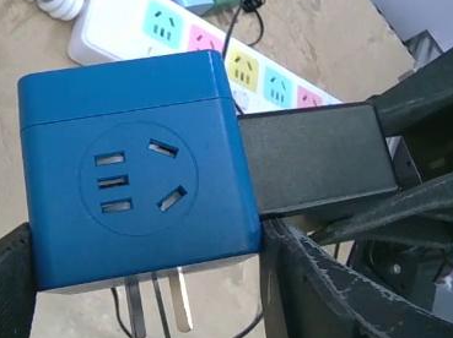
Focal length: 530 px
A card covers exactly one half of the image, left or right. Which half must it be if the blue cube socket adapter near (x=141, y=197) is showing?

Right

Someone directly behind the camera, looking where it looks, wants to face the blue cube socket adapter. Should they turn right or left?

Left

